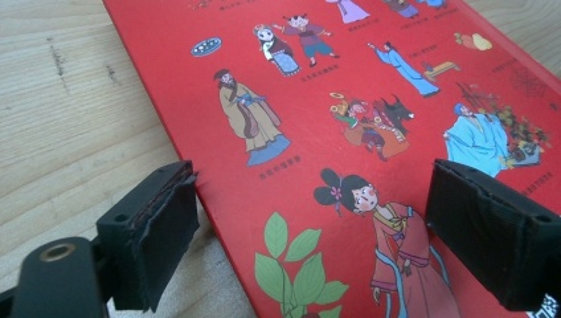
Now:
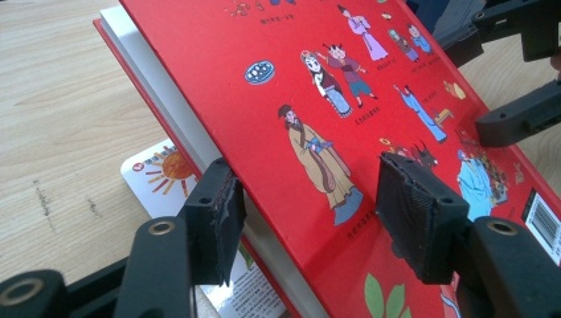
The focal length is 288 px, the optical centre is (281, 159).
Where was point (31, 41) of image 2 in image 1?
out of view
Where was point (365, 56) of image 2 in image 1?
moved
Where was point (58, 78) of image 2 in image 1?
out of view
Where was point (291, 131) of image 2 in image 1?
moved
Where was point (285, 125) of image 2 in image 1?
moved
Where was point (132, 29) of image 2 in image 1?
out of view
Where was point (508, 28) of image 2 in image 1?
out of view
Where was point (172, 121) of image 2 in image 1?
moved
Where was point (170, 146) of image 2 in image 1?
hidden
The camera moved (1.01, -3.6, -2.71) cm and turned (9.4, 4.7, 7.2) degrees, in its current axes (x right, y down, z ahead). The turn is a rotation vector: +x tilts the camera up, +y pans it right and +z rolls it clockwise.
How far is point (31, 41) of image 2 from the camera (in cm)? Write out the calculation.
Same point in image 1: out of view, so can't triangulate
Estimated depth ≈ 26.3 cm
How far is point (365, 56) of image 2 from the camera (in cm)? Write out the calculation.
Same point in image 1: it moved, so can't triangulate
Estimated depth ≈ 13.7 cm
